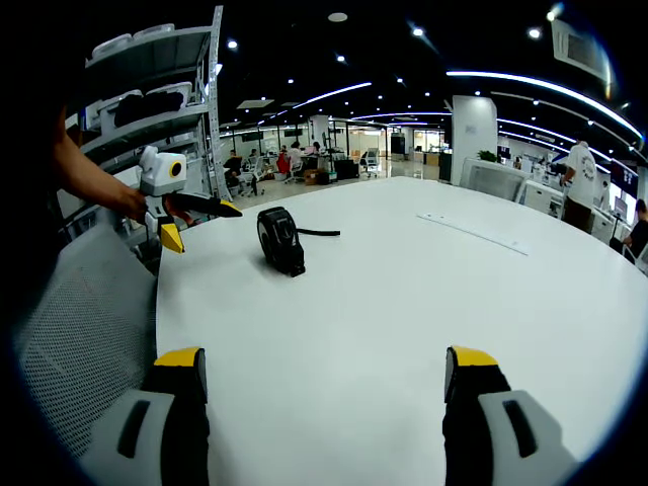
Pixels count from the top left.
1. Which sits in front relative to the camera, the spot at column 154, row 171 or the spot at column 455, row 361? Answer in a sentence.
Checking the spot at column 154, row 171 against the spot at column 455, row 361, the one with less depth is the spot at column 455, row 361.
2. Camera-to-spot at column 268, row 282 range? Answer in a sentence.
The spot at column 268, row 282 sits 289 mm from the camera.
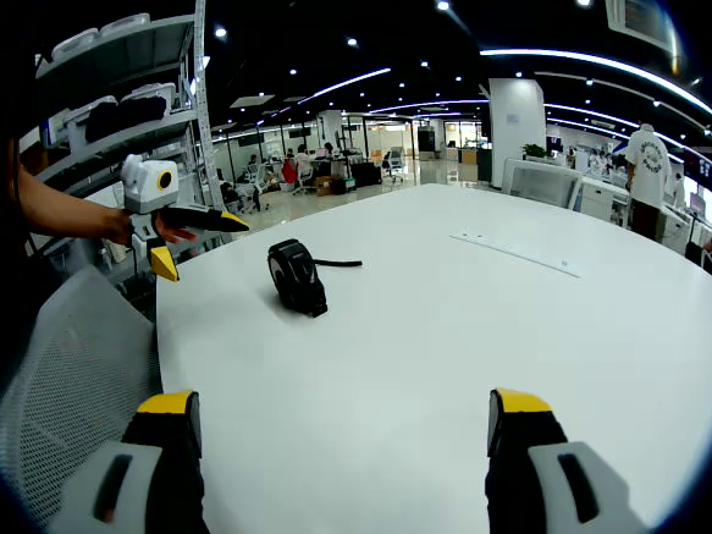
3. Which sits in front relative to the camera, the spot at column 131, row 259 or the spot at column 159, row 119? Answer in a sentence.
Checking the spot at column 131, row 259 against the spot at column 159, row 119, the one with less depth is the spot at column 159, row 119.
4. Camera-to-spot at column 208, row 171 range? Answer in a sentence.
The spot at column 208, row 171 sits 913 mm from the camera.
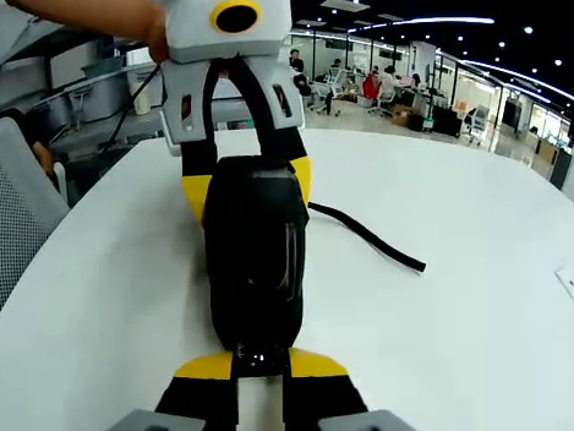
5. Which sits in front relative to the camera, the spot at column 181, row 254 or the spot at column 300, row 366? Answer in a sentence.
Checking the spot at column 181, row 254 against the spot at column 300, row 366, the one with less depth is the spot at column 300, row 366.
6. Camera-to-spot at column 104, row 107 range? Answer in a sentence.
The spot at column 104, row 107 sits 962 mm from the camera.
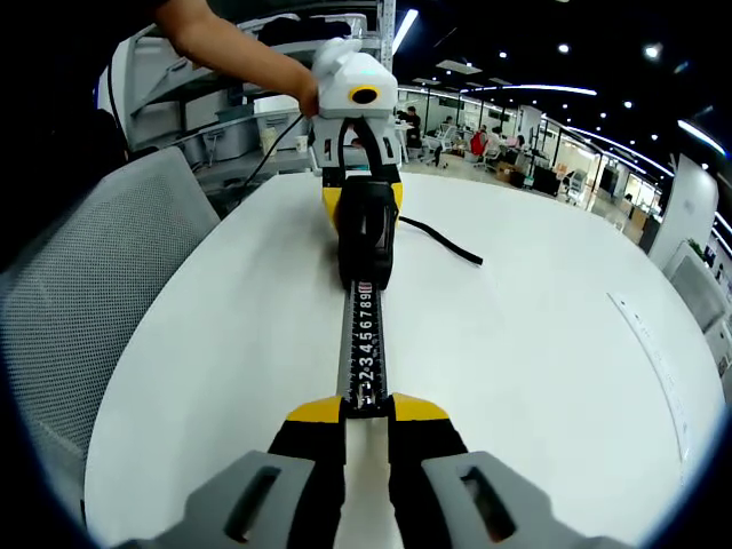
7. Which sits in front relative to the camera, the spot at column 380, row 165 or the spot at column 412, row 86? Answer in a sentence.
Checking the spot at column 380, row 165 against the spot at column 412, row 86, the one with less depth is the spot at column 380, row 165.
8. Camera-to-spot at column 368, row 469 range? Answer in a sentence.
The spot at column 368, row 469 sits 99 mm from the camera.
